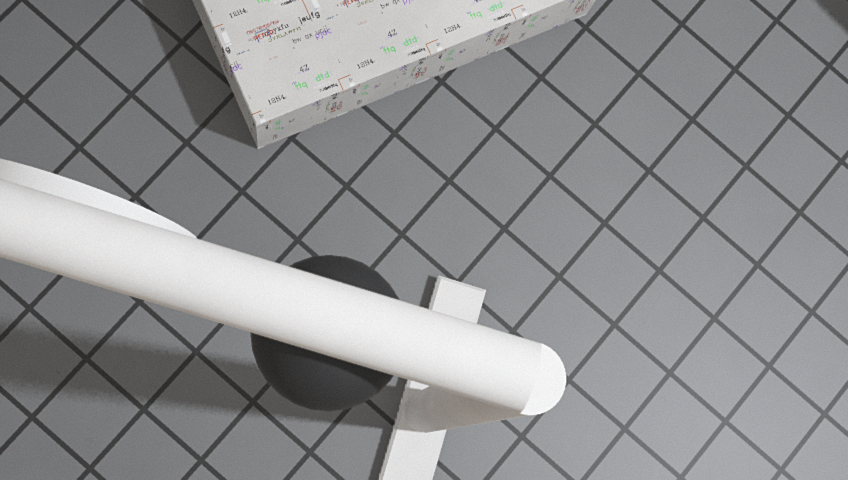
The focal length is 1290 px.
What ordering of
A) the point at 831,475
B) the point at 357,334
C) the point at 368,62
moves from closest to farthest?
the point at 357,334 < the point at 368,62 < the point at 831,475

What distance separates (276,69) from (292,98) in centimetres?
1.9

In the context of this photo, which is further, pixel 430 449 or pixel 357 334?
pixel 430 449

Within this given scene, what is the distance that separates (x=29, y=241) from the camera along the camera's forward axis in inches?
16.35

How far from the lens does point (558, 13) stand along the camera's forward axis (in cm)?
78.5

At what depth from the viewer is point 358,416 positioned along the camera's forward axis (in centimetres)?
76.3

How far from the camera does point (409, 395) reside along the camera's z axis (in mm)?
757

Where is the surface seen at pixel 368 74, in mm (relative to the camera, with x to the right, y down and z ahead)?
(-32, -95, 738)

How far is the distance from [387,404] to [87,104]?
25.5 centimetres

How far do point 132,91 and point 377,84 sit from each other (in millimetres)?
151

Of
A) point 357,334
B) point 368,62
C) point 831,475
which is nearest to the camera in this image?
point 357,334

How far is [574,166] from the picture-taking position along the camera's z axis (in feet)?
2.635

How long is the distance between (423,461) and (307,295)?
35.1cm

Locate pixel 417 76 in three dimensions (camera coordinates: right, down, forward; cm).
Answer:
(-0.4, -9.9, 78.2)

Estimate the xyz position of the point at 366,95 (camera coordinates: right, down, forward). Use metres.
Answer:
(-0.034, -0.087, 0.772)

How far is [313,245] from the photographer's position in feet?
2.550

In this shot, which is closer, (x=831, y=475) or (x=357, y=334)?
(x=357, y=334)

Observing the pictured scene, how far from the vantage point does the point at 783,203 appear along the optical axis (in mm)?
814

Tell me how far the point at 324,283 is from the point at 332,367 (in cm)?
3.4

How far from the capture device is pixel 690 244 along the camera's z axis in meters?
0.803

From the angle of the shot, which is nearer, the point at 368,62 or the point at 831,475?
the point at 368,62

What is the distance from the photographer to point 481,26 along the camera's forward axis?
2.462ft

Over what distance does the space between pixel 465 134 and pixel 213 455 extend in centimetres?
24.7
